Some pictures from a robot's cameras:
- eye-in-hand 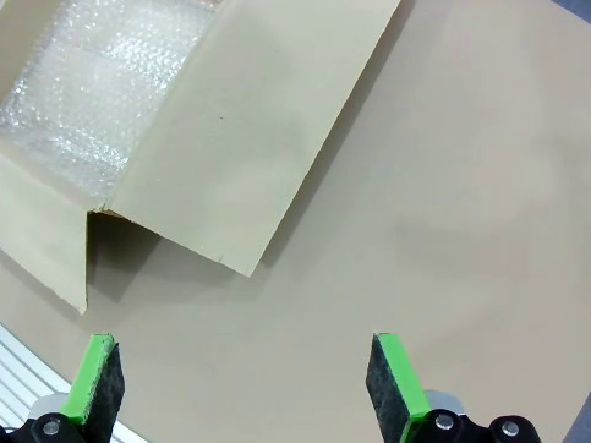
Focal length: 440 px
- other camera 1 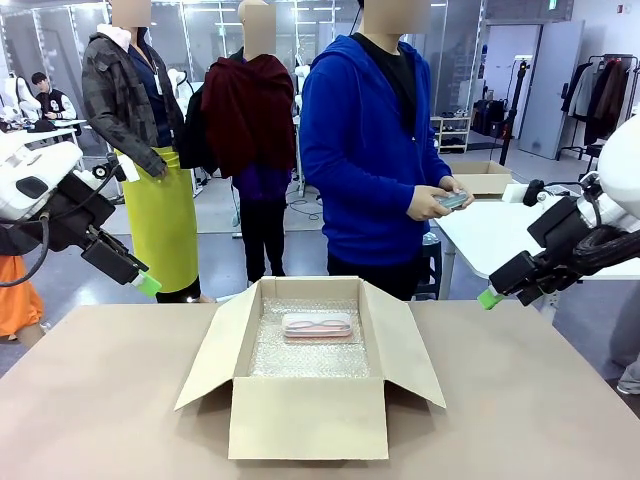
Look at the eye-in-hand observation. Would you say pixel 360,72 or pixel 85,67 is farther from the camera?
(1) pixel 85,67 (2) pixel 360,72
1
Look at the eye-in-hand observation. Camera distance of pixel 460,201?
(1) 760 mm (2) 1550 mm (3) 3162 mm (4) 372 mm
4
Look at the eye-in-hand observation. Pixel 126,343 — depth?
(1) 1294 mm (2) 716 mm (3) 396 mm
3
